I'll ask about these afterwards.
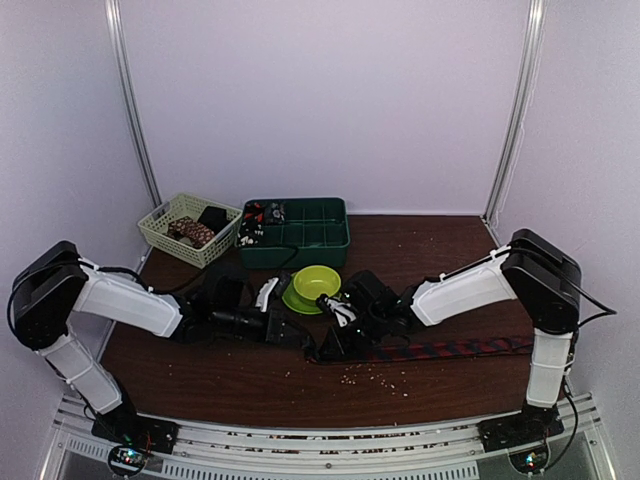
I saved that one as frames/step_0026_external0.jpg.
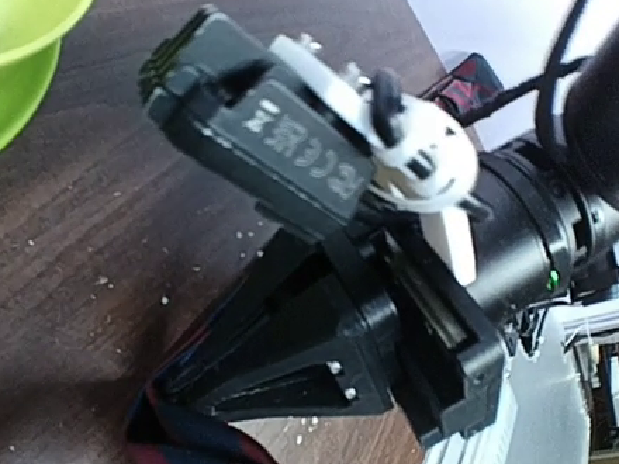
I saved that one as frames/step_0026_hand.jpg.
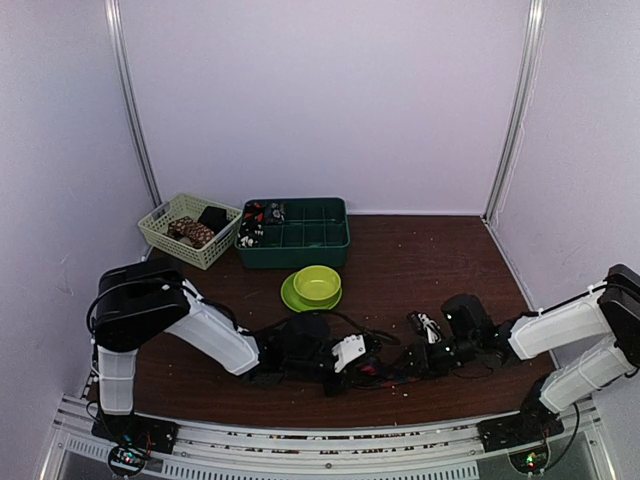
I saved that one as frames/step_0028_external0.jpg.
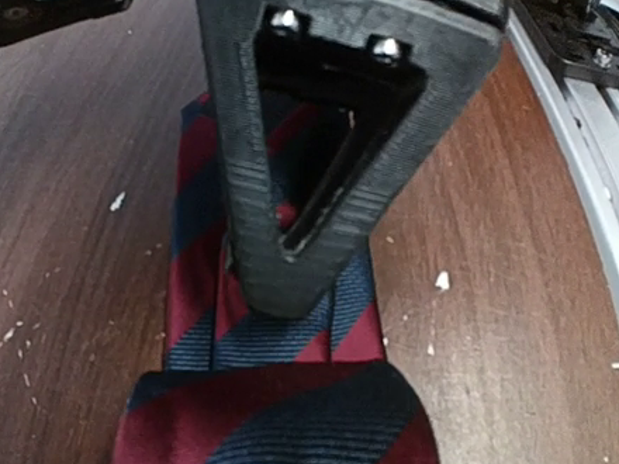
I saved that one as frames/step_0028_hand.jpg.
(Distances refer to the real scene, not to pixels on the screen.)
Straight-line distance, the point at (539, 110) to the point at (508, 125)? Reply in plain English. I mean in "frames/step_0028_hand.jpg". The segment joining the point at (539, 110) and the point at (508, 125) has a length of 2.8cm.
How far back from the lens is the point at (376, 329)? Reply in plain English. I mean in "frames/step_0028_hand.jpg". The image puts the point at (376, 329) at a depth of 13.2cm.
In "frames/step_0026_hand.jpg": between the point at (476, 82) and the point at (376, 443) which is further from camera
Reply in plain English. Checking the point at (476, 82) against the point at (376, 443), the farther from the camera turns out to be the point at (476, 82).
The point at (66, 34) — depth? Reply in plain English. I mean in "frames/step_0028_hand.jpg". The distance from the camera to the point at (66, 34) comes out to 24.3cm.
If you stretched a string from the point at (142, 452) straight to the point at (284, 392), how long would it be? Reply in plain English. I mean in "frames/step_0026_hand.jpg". Between the point at (142, 452) and the point at (284, 392), the distance is 5.1cm.
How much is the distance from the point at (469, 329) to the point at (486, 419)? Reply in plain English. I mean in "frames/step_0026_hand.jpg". As the crow flies, the point at (469, 329) to the point at (486, 419) is 4.4cm.
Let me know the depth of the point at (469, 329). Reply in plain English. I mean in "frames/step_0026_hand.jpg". The point at (469, 329) has a depth from the camera of 11.4cm.
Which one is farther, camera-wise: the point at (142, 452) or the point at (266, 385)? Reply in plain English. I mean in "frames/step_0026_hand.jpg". Comparing the point at (266, 385) and the point at (142, 452), the more distant object is the point at (266, 385).
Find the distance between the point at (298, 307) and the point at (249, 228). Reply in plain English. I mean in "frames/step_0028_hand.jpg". The real-world distance between the point at (298, 307) and the point at (249, 228) is approximately 2.3cm.
